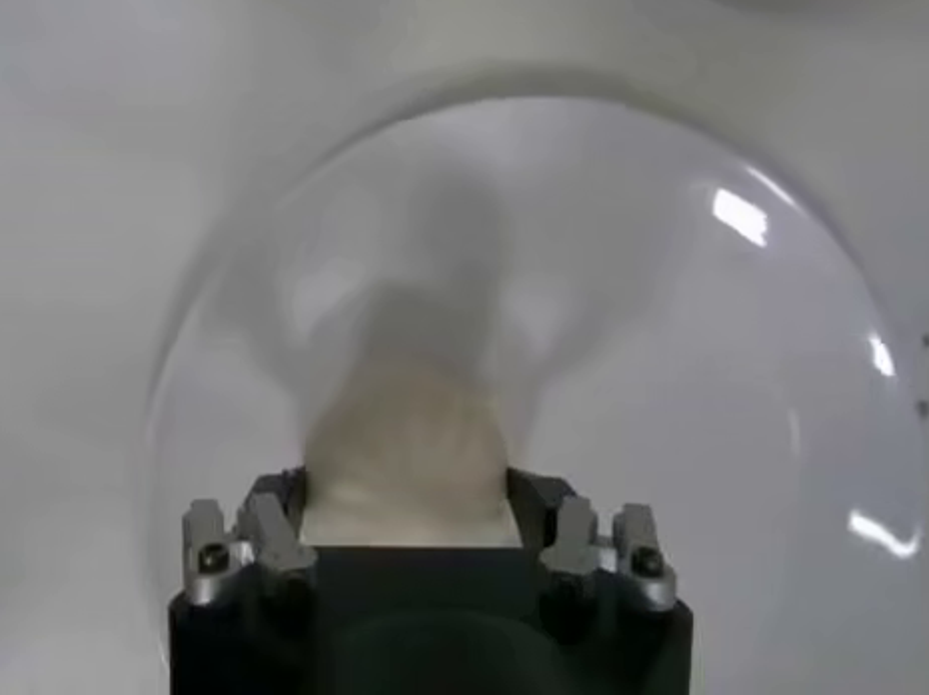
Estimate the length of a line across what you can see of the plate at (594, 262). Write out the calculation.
True span ≈ 31.0 cm
Edge pixels: (187, 316), (921, 442)
Span in the image = √((921 - 187)² + (442 - 316)²) = 745 px
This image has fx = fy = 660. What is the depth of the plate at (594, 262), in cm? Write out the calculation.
Depth = focal length · true span / span in the image = 660 · 31.0 / 745 = 27.5 cm
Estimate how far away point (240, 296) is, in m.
0.25
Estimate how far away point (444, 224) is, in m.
0.27
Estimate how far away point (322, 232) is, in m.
0.26
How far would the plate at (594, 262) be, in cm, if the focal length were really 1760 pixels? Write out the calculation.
Depth = focal length · true span / span in the image = 1760 · 31.0 / 745 = 73.2 cm
